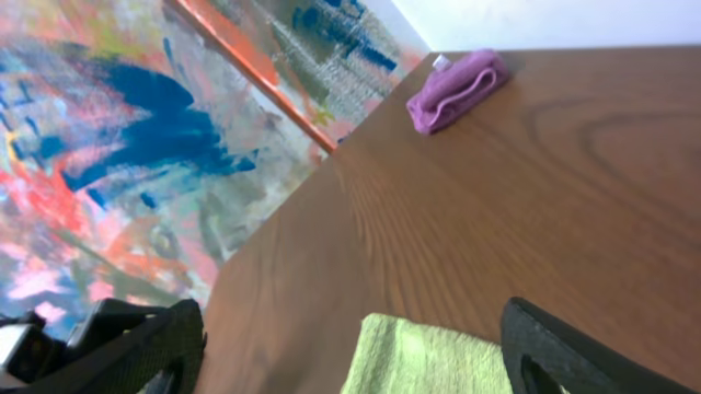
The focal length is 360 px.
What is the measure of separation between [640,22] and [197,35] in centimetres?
101.4

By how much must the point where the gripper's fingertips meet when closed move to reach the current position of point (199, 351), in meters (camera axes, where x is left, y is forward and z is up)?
(0.039, 0.000, -0.007)

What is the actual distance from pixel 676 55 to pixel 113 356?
1.376 ft

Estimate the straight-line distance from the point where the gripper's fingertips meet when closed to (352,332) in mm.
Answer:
299

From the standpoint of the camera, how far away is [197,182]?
1.172 metres

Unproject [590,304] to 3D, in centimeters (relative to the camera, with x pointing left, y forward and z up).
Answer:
(-15.0, 21.7, -6.7)

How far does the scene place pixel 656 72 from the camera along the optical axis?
29.8 cm

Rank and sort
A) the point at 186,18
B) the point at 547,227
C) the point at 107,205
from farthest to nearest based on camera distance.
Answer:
the point at 107,205 > the point at 186,18 > the point at 547,227

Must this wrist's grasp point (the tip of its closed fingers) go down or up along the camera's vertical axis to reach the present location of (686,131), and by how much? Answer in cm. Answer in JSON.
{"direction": "up", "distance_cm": 7.9}

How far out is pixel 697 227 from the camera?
0.202m

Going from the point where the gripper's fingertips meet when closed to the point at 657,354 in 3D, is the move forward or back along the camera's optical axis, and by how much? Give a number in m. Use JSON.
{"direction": "forward", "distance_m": 0.084}

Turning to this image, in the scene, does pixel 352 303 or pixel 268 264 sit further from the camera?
pixel 268 264

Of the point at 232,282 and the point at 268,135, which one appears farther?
the point at 268,135

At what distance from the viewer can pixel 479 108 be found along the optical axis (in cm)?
48.3

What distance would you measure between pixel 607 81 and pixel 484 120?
13.8 cm

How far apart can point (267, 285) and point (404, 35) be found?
32.39 inches

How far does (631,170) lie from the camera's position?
0.256m

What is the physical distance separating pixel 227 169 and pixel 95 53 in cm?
47.8

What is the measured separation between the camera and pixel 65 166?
110.1 cm

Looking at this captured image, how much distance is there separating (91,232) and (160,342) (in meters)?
1.402

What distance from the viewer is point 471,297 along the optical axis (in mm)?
287

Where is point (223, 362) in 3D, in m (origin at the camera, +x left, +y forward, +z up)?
(0.195, 0.558, -0.265)

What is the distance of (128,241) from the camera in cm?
122.8

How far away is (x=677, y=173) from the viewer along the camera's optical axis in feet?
0.755

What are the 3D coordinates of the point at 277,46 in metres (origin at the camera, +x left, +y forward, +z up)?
(0.204, 1.037, 0.436)

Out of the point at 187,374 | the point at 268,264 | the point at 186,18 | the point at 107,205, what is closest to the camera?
the point at 187,374

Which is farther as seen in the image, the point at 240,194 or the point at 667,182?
the point at 240,194
